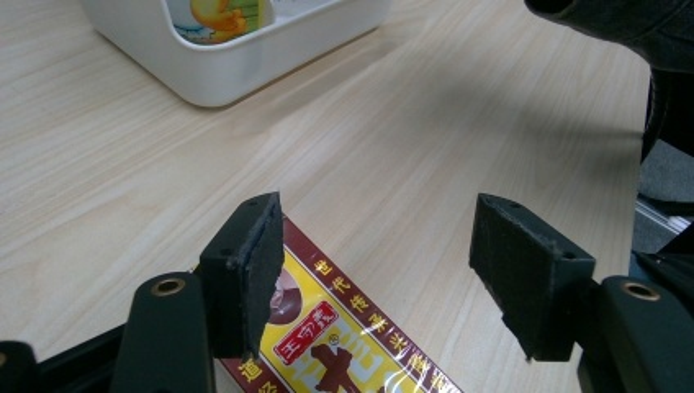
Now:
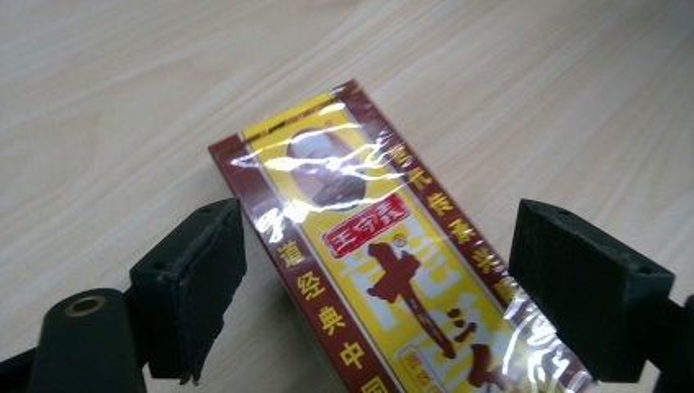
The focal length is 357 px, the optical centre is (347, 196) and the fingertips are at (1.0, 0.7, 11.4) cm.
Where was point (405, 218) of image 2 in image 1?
[335, 320]
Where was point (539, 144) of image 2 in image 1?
[425, 234]
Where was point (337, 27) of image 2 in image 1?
[257, 153]
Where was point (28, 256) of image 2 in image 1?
out of view
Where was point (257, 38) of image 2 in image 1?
[187, 170]
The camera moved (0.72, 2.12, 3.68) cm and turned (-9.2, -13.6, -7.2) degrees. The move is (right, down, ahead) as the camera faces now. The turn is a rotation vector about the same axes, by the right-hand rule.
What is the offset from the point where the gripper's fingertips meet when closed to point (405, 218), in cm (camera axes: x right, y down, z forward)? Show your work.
In image 1: (335, 320)
Lens distortion: small
Corrected for the turn = (335, 320) rotated by (9.2, 13.6, 7.2) degrees = (408, 263)
Disparity in y = 263 - 218 = 45 px
Pixels from centre = 263 - 196 = 67 px
Depth = (focal length * move down - pixels from centre * move ahead) / disparity = (357 * 2.12 - 67 * 3.68) / 45 = (756.84 - 246.56) / 45 = 510.28 / 45 = 11.3 cm
Right of the camera = (x - centre x) * depth / focal length = (405 - 347) * 11.3 / 357 = 1.8 cm
Down from the camera = (y - centre y) * depth / focal length = (218 - 196) * 11.3 / 357 = 0.7 cm
From the fingertips = (right, down, depth) - fingertips = (1.8, 0.7, 11.3) - (1.0, 0.7, 11.4) = (0.8, 0.0, -0.1) cm
Between the fingers? yes
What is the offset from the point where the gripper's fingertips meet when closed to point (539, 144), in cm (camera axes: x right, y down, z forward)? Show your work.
In image 1: (425, 234)
Lens distortion: small
Corrected for the turn = (425, 234) rotated by (9.2, 13.6, 7.2) degrees = (517, 193)
Disparity in y = 193 - 144 = 49 px
Pixels from centre = 193 - 196 = -3 px
Depth = (focal length * move down - pixels from centre * move ahead) / disparity = (357 * 2.12 - (-3) * 3.68) / 49 = (756.84 - (-11.04)) / 49 = 767.88 / 49 = 15.7 cm
Right of the camera = (x - centre x) * depth / focal length = (539 - 347) * 15.7 / 357 = 8.4 cm
Down from the camera = (y - centre y) * depth / focal length = (144 - 196) * 15.7 / 357 = -2.3 cm
From the fingertips = (right, down, depth) - fingertips = (8.4, -2.3, 15.7) - (1.0, 0.7, 11.4) = (7.4, -3.0, 4.3) cm
Between the fingers? no
